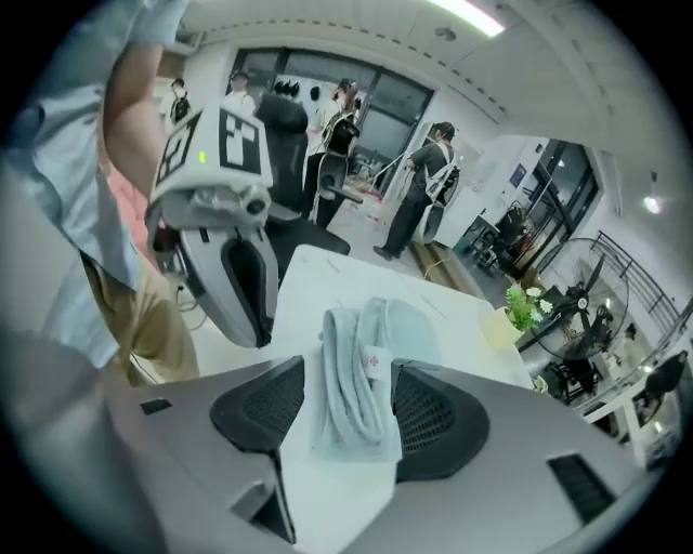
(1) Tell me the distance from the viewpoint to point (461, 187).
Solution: 78.9 inches
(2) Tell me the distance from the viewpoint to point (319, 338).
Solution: 8.4 inches
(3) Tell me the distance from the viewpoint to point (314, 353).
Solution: 7.7 inches
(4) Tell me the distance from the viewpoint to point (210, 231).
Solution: 4.0 inches
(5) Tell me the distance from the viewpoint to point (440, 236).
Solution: 99.9 inches
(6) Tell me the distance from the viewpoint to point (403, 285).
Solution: 14.8 inches
